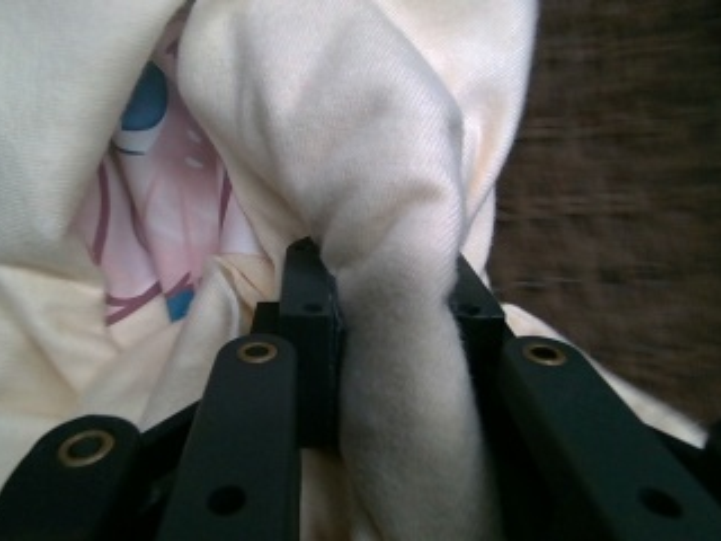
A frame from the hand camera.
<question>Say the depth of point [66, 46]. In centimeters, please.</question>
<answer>About 11.6 centimeters.</answer>
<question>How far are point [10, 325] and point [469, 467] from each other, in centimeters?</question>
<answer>That's roughly 12.6 centimeters.</answer>
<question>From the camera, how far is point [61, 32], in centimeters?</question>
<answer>About 11.7 centimeters.</answer>
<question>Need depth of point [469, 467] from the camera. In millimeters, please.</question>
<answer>I'd estimate 72 millimeters.</answer>
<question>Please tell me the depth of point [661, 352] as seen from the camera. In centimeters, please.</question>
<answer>Around 16.9 centimeters.</answer>
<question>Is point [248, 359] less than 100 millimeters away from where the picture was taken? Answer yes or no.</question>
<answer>Yes.</answer>
